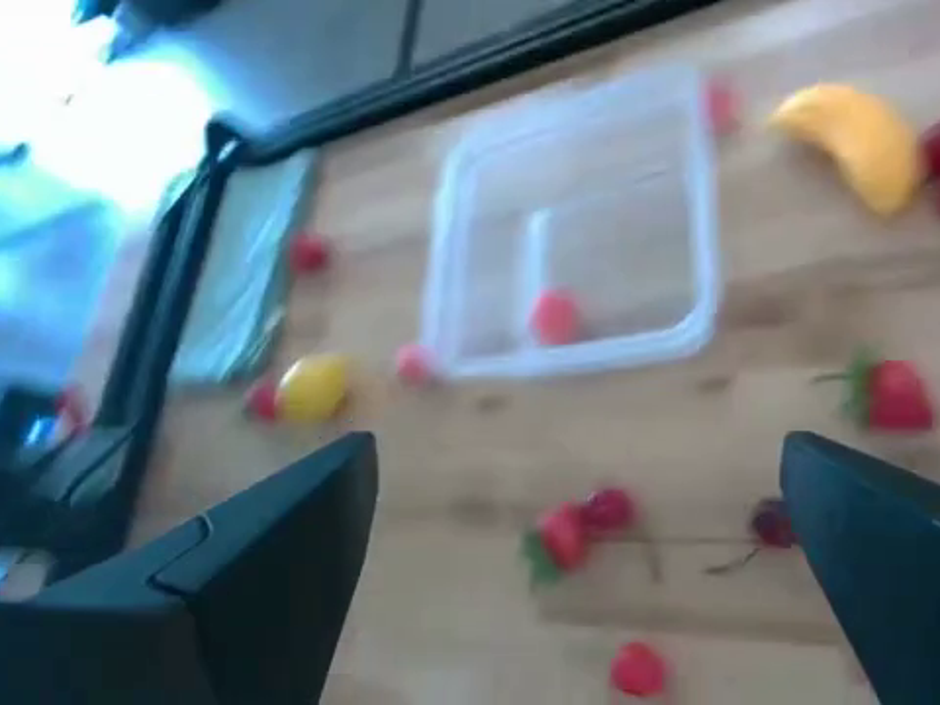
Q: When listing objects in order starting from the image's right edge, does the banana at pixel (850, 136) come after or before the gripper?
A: Before.
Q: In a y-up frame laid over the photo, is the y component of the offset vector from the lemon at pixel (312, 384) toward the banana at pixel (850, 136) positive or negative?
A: Positive.
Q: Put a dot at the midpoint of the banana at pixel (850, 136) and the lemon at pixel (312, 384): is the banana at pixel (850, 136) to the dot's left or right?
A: Right.
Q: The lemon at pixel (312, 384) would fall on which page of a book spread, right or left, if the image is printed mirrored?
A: Right.
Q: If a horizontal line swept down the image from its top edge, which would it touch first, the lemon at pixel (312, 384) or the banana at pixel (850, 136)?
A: The banana.
